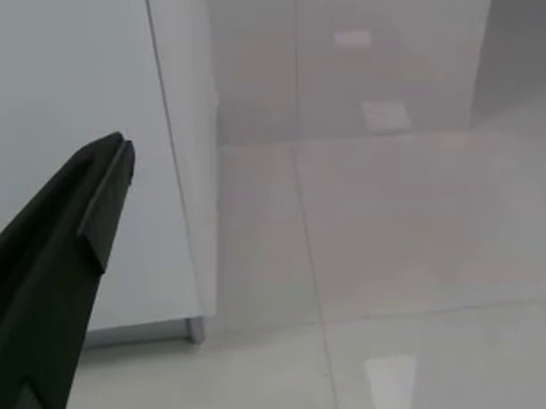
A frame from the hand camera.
Please identify which of the point at <127, 95> and the point at <267, 100> is nearest the camera. Should be the point at <127, 95>.
distance camera the point at <488, 59> Approximately 144.3 centimeters.
Camera-to-point at <408, 79> range? Its depth is about 120.3 centimeters.
How far back from the lens is the point at <441, 383>? The depth is 81.5 centimeters.
